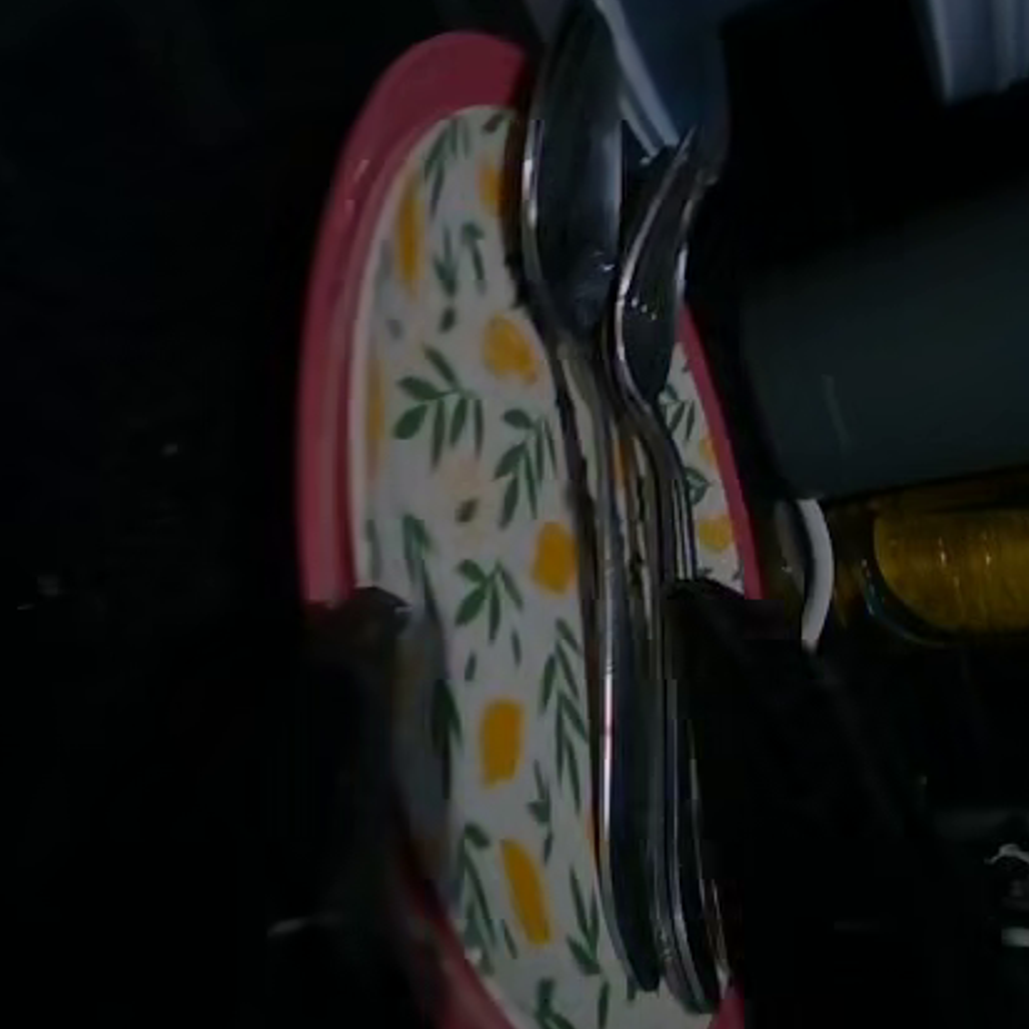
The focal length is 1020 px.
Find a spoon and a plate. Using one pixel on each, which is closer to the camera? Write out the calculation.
Spoon: at (570, 173), depth ≈ 19.5 cm
Plate: at (433, 485), depth ≈ 15.7 cm
Compare the depths: 15.7 < 19.5
Answer: plate
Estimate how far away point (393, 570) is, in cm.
12.9
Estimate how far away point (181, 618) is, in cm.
10.5
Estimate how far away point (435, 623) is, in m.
0.145
